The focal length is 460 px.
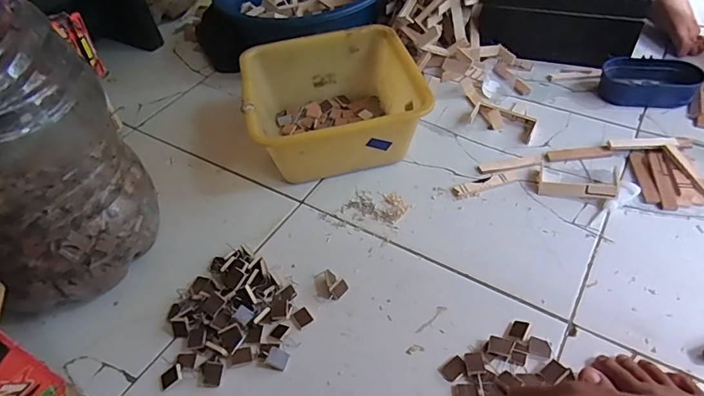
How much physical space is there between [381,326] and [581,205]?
344 millimetres

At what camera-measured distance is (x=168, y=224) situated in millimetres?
687

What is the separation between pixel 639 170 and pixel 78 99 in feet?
2.428

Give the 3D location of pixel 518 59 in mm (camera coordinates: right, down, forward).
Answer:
(323, -269, 895)

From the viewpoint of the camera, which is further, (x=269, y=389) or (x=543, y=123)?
(x=543, y=123)

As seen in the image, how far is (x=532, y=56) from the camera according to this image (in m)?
0.904

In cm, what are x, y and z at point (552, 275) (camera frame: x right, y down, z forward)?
(25.6, 9.8, 59.0)

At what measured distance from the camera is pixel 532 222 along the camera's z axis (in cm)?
64.6

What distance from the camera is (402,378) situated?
0.515 m

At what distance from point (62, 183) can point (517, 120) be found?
0.659 meters

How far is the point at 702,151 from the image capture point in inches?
27.71

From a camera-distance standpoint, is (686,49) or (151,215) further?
(686,49)

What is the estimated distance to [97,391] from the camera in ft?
1.708

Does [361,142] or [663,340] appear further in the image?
[361,142]

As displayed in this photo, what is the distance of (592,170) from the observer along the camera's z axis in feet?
2.315

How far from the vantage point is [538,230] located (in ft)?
2.087

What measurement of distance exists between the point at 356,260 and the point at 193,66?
2.098 ft

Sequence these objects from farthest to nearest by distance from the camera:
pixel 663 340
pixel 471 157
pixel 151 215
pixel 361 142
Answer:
1. pixel 471 157
2. pixel 361 142
3. pixel 151 215
4. pixel 663 340

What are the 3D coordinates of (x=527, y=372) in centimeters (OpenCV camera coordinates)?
(19.2, 19.1, 50.5)

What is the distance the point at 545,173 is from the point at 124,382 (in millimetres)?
635

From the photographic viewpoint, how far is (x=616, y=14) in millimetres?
799

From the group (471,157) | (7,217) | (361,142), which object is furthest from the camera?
(471,157)

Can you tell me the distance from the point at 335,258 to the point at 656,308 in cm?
39.4
